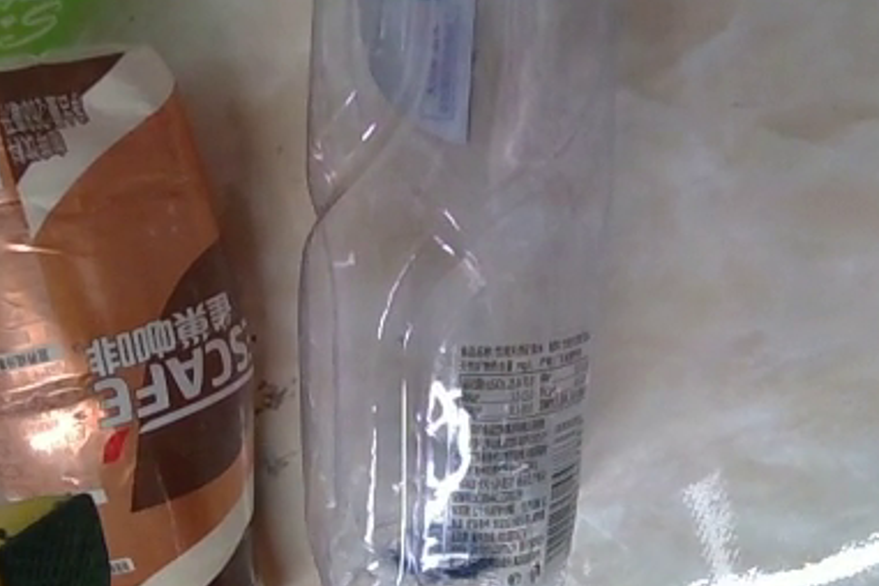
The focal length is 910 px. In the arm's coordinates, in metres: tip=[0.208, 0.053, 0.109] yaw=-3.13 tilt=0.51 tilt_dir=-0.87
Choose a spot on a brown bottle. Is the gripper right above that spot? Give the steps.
Brown bottle: at (74, 326)
Spot straight below the gripper: (663, 337)
Error right in the image: about -0.101 m
Error up in the image: about 0.006 m
Image right, in the arm's axes = (cos(yaw), sin(yaw)) = (cos(-3.13), sin(-3.13)) = (-1.000, -0.012)
Image up, in the arm's axes = (-sin(yaw), cos(yaw)) = (0.012, -1.000)
Move = error right * image right + error up * image up = -0.101 * (-1.000, -0.012) + 0.006 * (0.012, -1.000) = (0.101, -0.005) m
Target = tip + move = (0.208, 0.053) + (0.101, -0.005) = (0.309, 0.048) m
Length of the move = sqrt(0.101^2 + (-0.005)^2) = 0.101 m
Lined up (within 0.02 m)? 0.101 >= 0.02, so no
